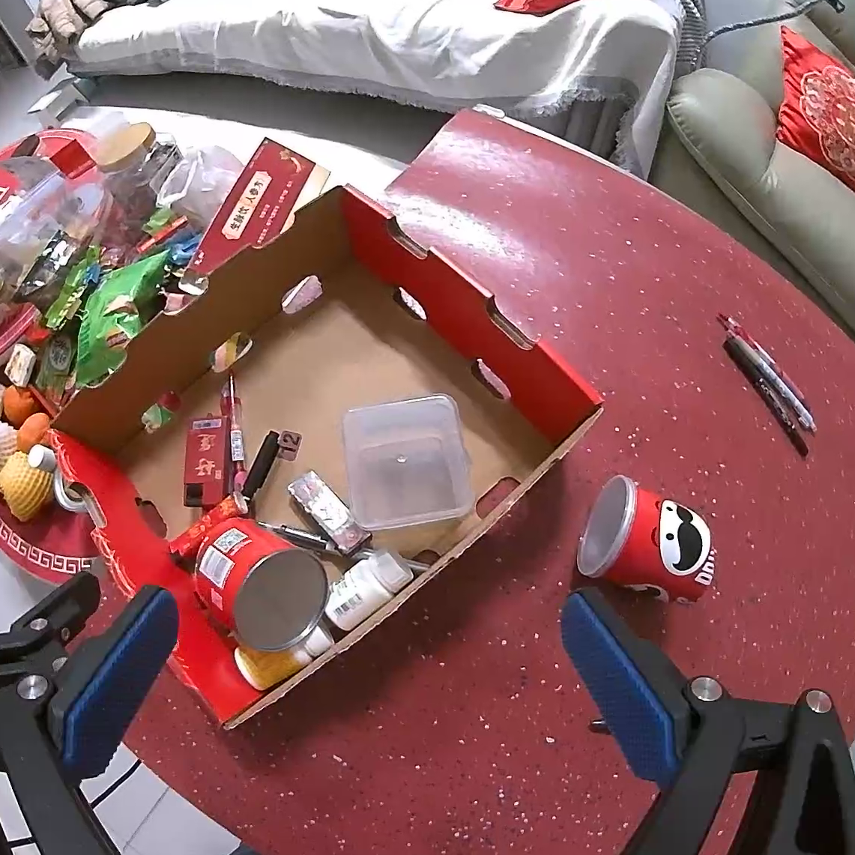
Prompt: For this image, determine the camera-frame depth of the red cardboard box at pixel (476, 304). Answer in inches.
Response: 10.7 inches

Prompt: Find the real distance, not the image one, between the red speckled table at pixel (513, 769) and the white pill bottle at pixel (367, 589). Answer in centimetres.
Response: 17.6 centimetres

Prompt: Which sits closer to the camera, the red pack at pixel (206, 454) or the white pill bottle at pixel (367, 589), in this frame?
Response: the white pill bottle

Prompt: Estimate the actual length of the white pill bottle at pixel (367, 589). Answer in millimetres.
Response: 58 millimetres

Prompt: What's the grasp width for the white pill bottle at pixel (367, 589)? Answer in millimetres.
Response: 30 millimetres

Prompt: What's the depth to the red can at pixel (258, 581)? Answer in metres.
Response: 0.239 metres

